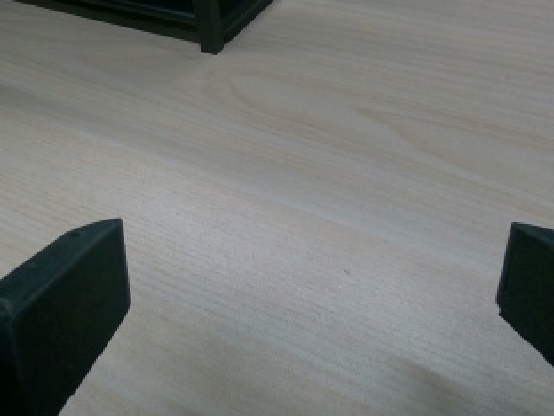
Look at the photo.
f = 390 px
Checking: how far is point (x=451, y=173) from my camera right now, in centimeters? Roughly is fine.
20 cm
does point (x=219, y=379) sit further than 20 cm away from the lens
True or false?
false
Check which of point (x=547, y=301) and point (x=336, y=56) is farther from the camera.
point (x=336, y=56)
From the camera's point of view, is point (x=336, y=379) or point (x=450, y=20) farther away?
point (x=450, y=20)
How far do you reckon point (x=405, y=370) is from point (x=450, y=20), in centimeters? Roughly is fine.
29 cm
the depth at point (x=405, y=370), in centimeters? Roughly is fine.
14 cm
